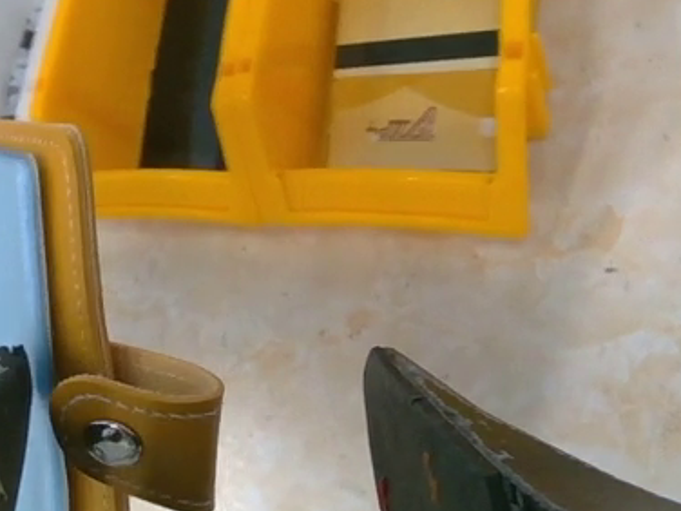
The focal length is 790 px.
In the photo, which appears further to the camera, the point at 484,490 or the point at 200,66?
the point at 200,66

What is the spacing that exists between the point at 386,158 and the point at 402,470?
27.1 centimetres

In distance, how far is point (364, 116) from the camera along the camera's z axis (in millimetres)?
387

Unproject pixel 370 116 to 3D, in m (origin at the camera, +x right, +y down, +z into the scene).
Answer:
(0.013, -0.067, 0.386)

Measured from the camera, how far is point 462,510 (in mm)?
94

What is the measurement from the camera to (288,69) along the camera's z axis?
36.5cm

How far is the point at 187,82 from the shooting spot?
1.453 feet

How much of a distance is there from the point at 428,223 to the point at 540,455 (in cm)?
25.4

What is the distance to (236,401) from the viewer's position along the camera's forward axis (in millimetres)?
389

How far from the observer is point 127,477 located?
0.141 m

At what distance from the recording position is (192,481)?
142 mm

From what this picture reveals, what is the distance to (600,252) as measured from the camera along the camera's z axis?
1.144ft

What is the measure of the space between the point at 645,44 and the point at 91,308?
30.5cm

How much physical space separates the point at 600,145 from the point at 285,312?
162 millimetres

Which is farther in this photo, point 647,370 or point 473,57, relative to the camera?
point 473,57

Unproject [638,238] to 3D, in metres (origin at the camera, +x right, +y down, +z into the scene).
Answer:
(0.120, -0.007, 0.345)

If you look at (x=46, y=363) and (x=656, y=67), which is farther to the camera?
(x=656, y=67)

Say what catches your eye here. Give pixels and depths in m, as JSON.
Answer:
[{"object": "bright orange plastic two-compartment bin", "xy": [259, 185], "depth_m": 0.361}]
